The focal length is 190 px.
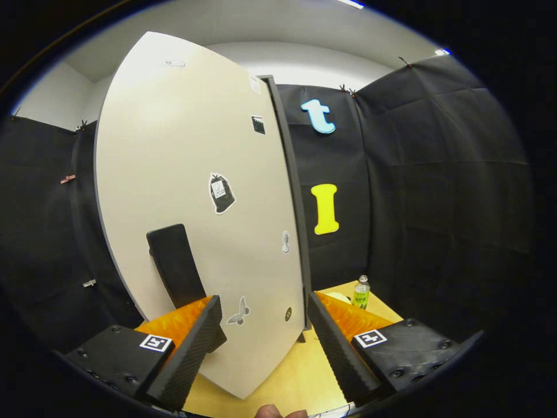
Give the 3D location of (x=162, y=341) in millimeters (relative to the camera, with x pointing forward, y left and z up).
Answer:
(58, 56, -75)

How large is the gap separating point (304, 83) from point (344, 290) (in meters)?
1.375

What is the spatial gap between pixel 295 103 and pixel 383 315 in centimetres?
126.7

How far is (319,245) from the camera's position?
1026 millimetres

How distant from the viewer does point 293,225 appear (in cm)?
40.5

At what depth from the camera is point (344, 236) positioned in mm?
1045

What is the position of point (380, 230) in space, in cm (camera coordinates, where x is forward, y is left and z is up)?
(100.0, -60.5, -13.5)

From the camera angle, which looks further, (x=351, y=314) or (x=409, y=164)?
(x=409, y=164)

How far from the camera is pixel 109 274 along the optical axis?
681 mm

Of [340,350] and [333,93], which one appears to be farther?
[333,93]

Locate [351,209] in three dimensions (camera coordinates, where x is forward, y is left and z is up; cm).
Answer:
(103.7, -42.2, 0.1)

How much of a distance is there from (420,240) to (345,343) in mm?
980

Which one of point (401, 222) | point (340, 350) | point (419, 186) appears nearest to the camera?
point (340, 350)

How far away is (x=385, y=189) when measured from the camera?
95.2 centimetres

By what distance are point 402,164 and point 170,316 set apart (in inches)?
42.59

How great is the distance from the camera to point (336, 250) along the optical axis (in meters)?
1.045

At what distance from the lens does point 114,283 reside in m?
0.689

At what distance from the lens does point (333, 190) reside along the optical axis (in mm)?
1011

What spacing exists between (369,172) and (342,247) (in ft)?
1.742

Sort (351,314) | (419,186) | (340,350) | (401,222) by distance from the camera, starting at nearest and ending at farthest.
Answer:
(340,350)
(351,314)
(419,186)
(401,222)

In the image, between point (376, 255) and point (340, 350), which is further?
point (376, 255)

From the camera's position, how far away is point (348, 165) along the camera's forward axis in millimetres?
1014

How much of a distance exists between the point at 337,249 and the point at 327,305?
39.17 inches
